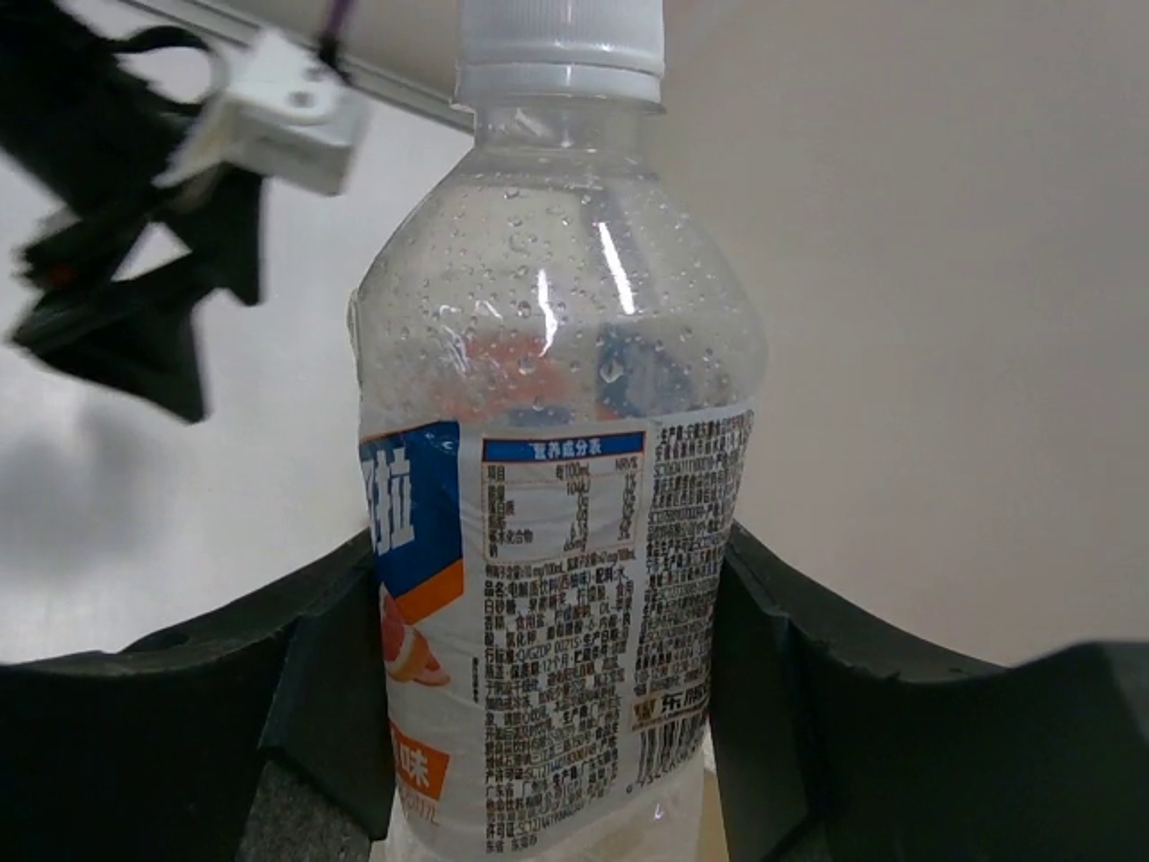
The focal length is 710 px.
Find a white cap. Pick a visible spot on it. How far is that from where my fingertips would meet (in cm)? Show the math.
Where the fingertips would meet: pixel (562, 516), depth ≈ 14.9 cm
White cap: pixel (525, 45), depth ≈ 9.2 cm
Ahead = object depth − fingertip depth = 9.2 − 14.9 = -5.7 cm
Right of the fingertips ≈ -0.3 cm
Down from the fingertips ≈ -6.9 cm
Distance = √(ahead² + right² + down²) = √((-5.7)² + (-0.3)² + (-6.9)²) = 9.0 cm
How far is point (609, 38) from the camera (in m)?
0.09
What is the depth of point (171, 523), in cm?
44.6
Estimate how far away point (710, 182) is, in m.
0.80
